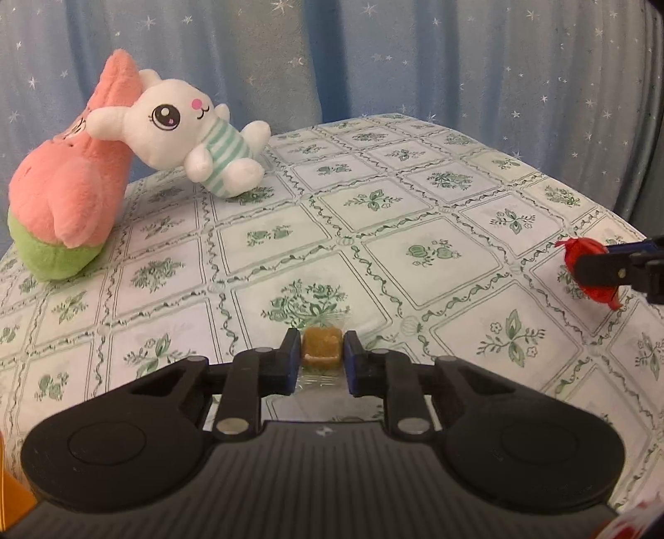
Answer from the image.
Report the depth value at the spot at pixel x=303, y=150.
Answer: 0.409 m
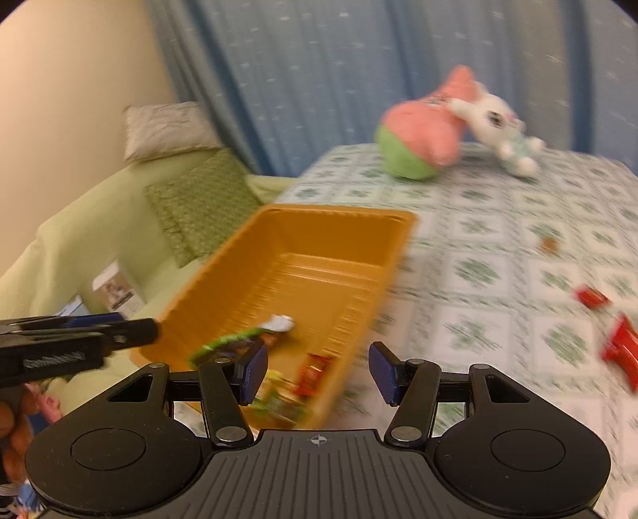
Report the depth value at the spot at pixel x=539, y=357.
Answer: 0.210 m
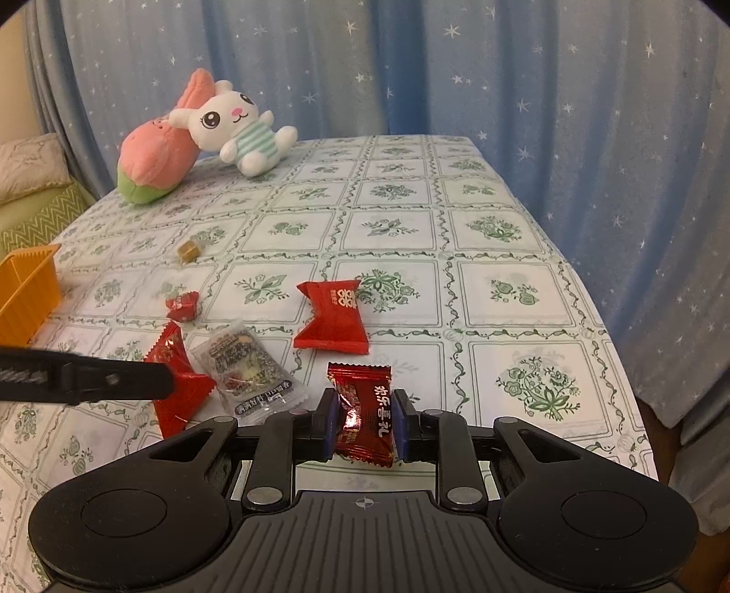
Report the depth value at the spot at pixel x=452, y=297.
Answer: 0.250 m
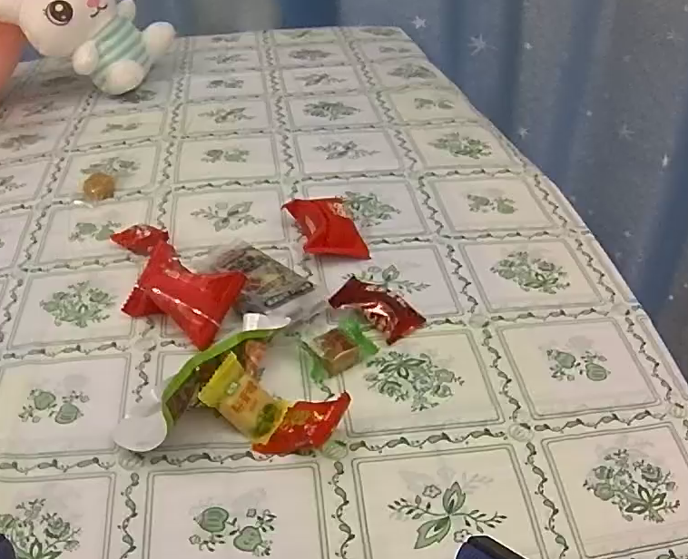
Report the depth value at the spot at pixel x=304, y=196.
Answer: 0.531 m
